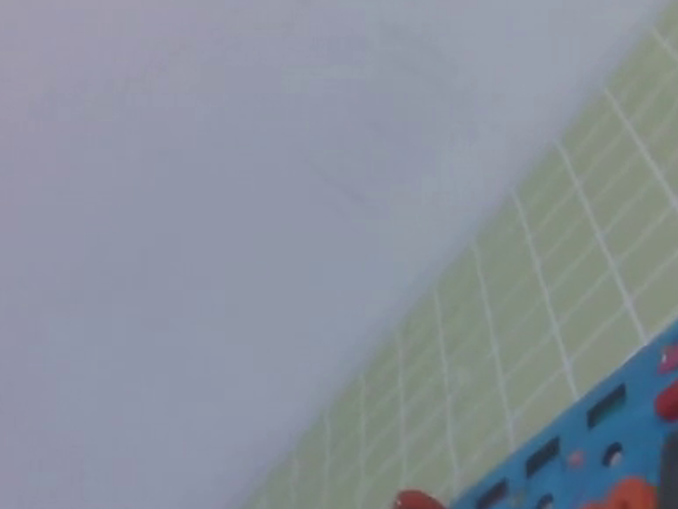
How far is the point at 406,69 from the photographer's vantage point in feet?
2.435

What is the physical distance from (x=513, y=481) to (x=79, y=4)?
43.2 centimetres

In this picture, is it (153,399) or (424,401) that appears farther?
(153,399)

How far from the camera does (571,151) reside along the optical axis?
2.402 ft

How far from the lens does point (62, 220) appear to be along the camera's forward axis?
784mm

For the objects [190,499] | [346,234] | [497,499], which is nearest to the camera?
[497,499]

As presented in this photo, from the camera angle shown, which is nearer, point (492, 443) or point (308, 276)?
point (492, 443)

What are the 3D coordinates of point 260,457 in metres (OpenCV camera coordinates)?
(-0.064, 0.167, 0.864)

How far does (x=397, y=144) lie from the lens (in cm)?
76.5

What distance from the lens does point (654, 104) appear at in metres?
0.660

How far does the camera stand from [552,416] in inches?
21.81

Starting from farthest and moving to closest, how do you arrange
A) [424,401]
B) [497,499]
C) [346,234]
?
[346,234]
[424,401]
[497,499]

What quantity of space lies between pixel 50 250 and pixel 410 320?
0.278 meters

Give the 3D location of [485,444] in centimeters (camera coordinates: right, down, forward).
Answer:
(8.4, 10.9, 60.3)

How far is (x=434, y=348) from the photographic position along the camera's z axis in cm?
74.7

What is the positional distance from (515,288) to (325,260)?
0.556ft

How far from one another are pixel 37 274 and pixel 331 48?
279 mm

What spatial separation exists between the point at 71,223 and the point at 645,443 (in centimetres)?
47.4

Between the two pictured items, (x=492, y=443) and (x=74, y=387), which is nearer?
(x=492, y=443)

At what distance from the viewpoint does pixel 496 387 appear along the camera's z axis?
62.9 centimetres

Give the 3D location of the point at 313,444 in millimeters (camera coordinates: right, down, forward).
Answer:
(-21, 156, 859)

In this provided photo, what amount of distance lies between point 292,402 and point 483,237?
0.676 feet

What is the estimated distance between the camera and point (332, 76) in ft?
2.443
